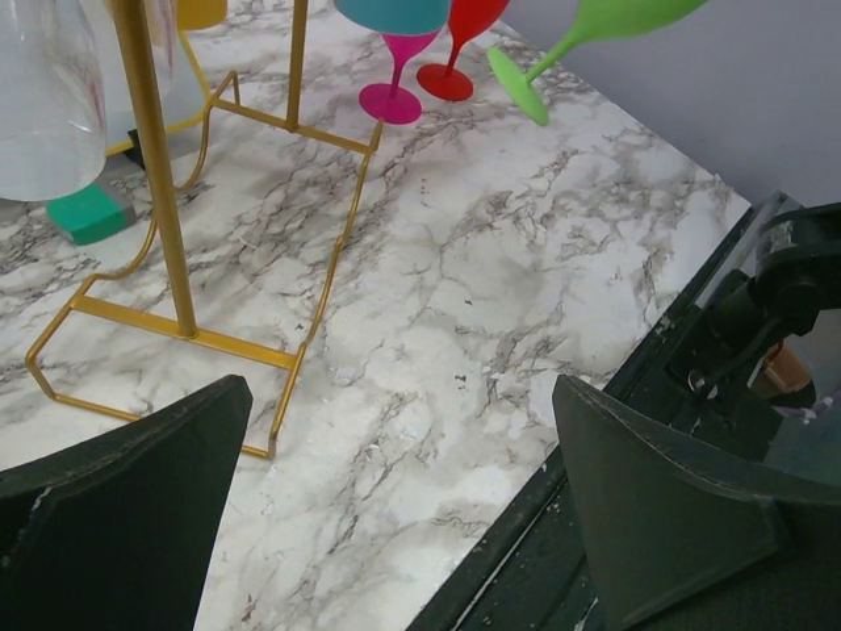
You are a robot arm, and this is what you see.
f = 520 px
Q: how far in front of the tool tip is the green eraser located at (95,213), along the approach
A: 0.242 metres
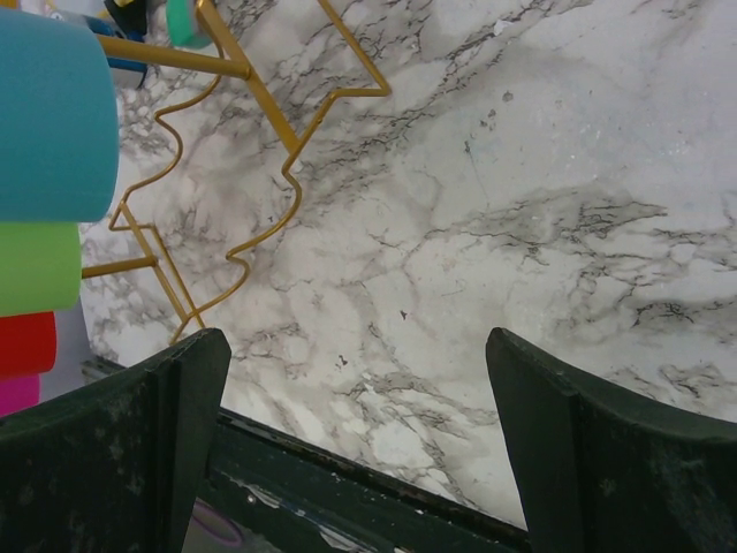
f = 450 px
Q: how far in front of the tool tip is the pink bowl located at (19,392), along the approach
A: 0.061 metres
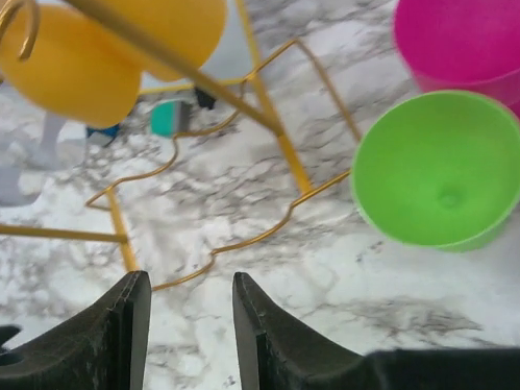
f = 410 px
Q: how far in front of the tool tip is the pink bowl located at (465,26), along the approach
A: 0.191 metres
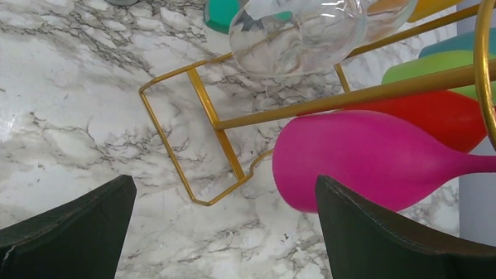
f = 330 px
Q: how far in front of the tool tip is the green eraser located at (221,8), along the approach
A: 0.328 metres
